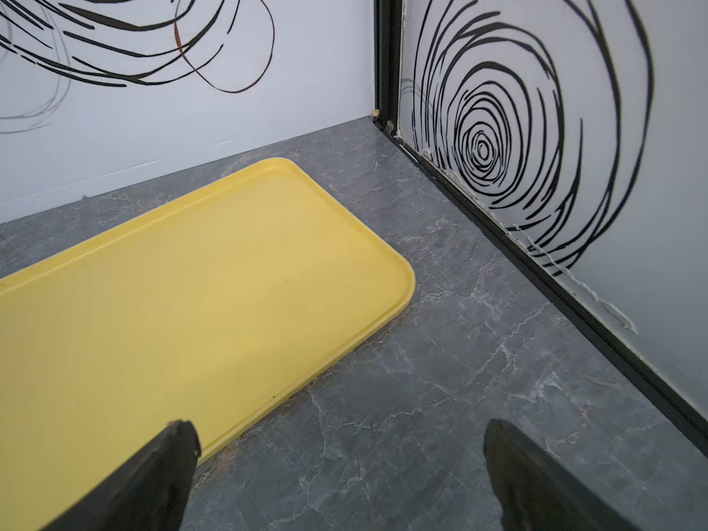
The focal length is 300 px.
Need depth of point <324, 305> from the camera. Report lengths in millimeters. Maybe 245 mm.
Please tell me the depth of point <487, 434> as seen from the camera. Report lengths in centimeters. About 9.7 cm.
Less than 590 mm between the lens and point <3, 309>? yes
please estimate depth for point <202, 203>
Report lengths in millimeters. I'd say 349 mm.
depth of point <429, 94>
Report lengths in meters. That's 0.410 m.
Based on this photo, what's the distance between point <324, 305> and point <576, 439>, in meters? That's roughly 0.178 m.
